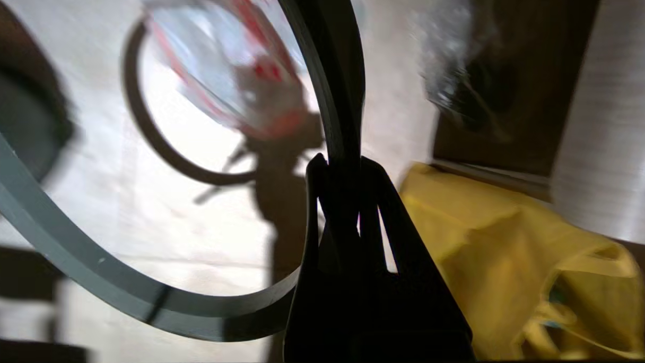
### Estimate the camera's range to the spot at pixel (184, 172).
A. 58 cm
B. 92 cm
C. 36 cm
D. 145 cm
A

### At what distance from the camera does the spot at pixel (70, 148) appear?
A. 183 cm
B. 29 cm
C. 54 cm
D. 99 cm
C

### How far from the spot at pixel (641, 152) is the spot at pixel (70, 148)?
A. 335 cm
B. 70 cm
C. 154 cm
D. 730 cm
B

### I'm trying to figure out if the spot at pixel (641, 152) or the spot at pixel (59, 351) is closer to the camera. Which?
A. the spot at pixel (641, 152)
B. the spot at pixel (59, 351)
A

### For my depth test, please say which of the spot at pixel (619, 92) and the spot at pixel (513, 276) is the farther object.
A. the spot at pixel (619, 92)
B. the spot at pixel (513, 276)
B

